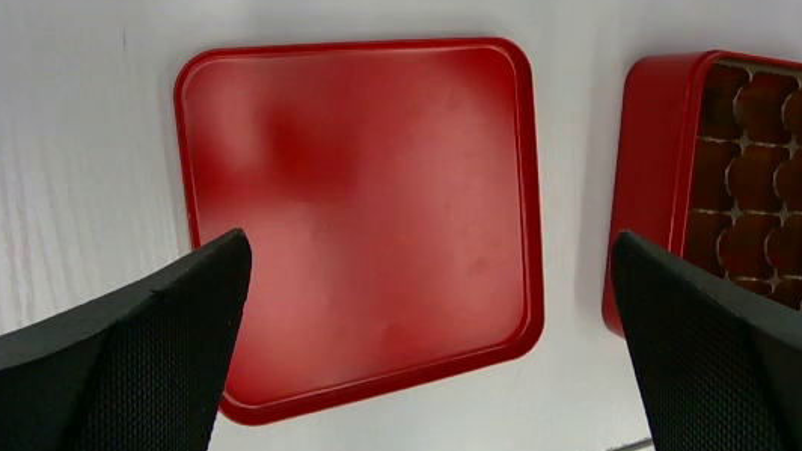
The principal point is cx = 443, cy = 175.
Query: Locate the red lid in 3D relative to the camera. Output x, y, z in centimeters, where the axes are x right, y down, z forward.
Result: (-3.7, -0.5, 31.0)
